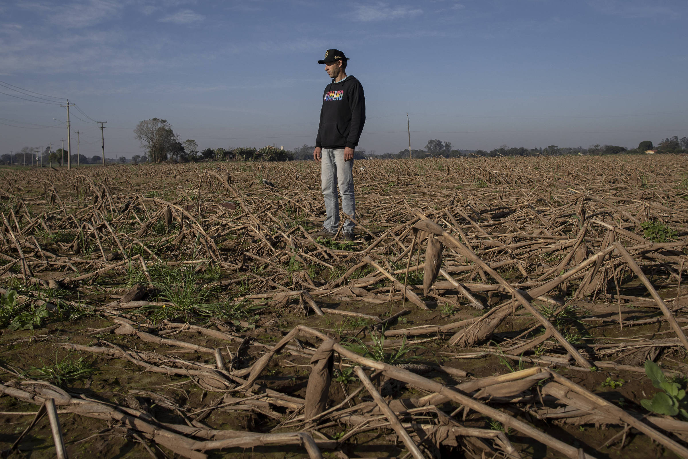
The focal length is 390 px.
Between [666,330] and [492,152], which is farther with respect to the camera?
[492,152]

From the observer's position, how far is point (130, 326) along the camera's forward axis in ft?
8.08

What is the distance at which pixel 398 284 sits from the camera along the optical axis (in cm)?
269

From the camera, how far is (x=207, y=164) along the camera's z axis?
25203 mm

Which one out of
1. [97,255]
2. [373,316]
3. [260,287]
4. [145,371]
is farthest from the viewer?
[97,255]

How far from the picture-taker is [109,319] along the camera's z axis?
8.70 ft

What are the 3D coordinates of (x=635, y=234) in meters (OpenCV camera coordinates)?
(1.78, 0.03, 2.38)

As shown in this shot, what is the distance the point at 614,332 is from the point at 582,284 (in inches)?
13.1

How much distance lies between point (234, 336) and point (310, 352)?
524 mm

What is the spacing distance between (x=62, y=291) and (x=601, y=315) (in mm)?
3819

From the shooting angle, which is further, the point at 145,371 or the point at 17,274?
the point at 17,274

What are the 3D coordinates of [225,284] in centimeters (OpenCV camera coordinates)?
(-96, 44, 317)

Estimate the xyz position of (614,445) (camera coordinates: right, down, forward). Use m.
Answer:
(0.95, 0.76, 1.37)

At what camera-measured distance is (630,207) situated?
4.63m

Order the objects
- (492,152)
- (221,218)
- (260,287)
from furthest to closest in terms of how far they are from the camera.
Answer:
(492,152) > (221,218) > (260,287)

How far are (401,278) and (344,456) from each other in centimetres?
182

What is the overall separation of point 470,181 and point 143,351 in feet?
32.4

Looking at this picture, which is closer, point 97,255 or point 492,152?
point 97,255

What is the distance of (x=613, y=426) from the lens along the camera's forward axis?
4.76 feet

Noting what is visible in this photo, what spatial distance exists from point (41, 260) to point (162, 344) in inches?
97.2

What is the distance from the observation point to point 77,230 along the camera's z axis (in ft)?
15.0

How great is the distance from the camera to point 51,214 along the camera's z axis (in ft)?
17.4

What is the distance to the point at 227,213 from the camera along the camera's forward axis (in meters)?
4.90
